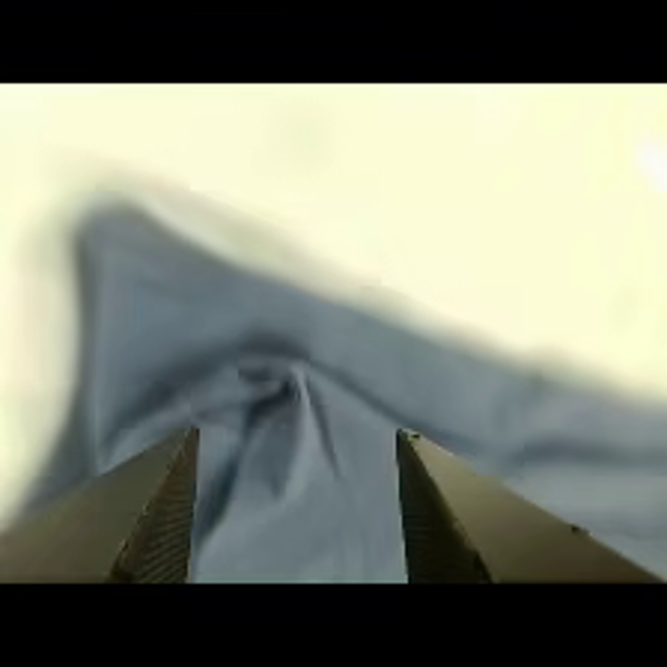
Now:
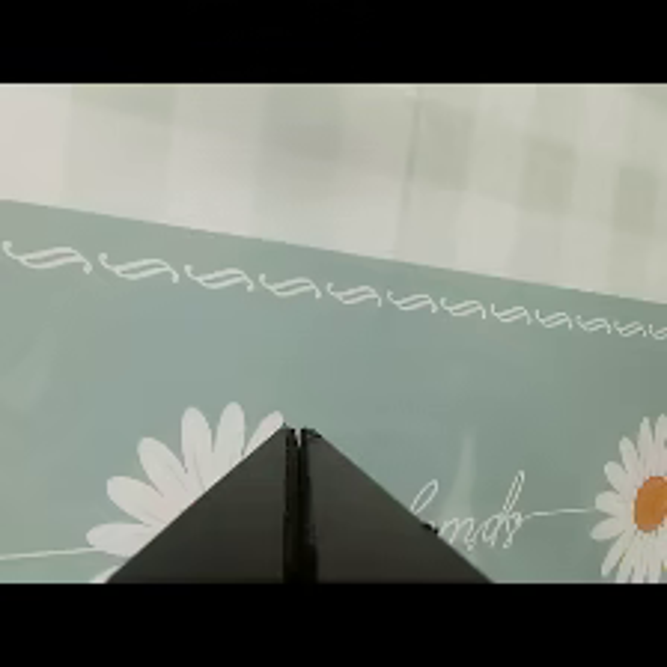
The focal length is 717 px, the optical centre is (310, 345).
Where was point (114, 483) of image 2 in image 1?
out of view
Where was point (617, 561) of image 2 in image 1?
out of view
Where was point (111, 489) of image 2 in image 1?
out of view
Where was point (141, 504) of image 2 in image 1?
out of view
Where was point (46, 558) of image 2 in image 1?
out of view
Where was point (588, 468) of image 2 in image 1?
out of view
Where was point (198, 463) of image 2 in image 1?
out of view
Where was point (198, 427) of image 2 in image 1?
out of view
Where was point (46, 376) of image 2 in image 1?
out of view
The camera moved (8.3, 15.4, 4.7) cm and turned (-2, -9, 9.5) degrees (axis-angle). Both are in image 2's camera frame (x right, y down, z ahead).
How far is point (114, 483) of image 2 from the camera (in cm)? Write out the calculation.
Match in image 1: out of view, so can't triangulate
Depth ≈ 28.5 cm
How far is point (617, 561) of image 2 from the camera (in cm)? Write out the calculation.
Match in image 1: out of view, so can't triangulate
Depth ≈ 45.4 cm
